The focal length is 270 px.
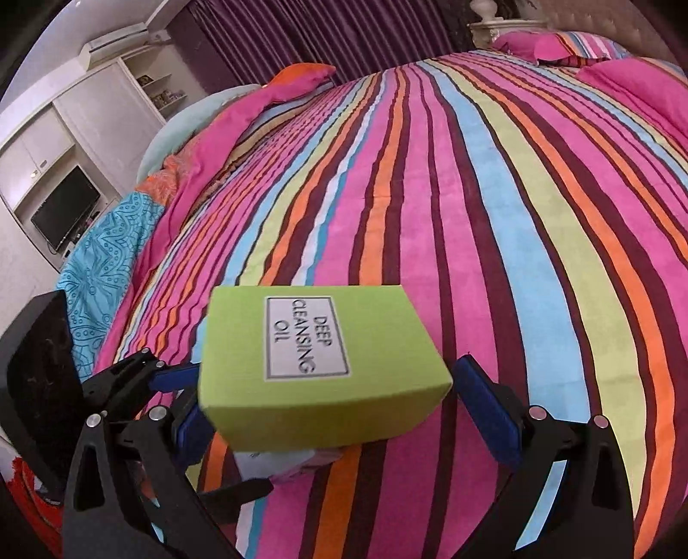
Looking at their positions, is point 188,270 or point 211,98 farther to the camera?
point 211,98

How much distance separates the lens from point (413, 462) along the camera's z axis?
0.327ft

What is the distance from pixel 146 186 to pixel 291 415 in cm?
71.3

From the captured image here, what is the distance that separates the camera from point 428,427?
0.11 metres

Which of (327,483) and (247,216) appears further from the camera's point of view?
(247,216)

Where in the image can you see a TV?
[64,206]

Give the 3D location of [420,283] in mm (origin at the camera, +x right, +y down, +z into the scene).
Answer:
(44, 0, 160)

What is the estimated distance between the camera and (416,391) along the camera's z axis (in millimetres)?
78

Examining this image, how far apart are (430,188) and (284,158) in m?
0.35

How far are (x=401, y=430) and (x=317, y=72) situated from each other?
1.29 m

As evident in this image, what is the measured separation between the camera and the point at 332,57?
1722 millimetres

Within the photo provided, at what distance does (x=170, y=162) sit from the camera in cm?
53.8

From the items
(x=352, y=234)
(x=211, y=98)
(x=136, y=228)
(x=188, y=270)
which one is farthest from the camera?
(x=211, y=98)

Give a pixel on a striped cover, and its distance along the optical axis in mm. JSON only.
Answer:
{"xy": [473, 193], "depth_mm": 186}

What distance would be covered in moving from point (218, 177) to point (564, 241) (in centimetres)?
68.3

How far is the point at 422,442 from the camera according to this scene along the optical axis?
104mm

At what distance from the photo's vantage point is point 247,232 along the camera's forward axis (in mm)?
317

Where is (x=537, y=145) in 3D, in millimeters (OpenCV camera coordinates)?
(188, -139, 188)

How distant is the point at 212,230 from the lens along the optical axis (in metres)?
0.40
